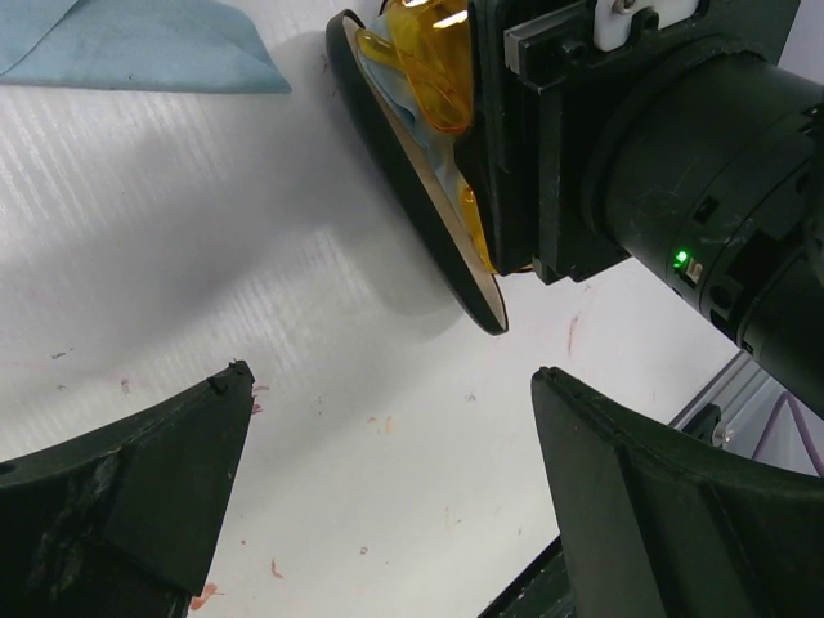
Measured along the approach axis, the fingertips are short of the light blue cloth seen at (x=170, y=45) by eleven centimetres.
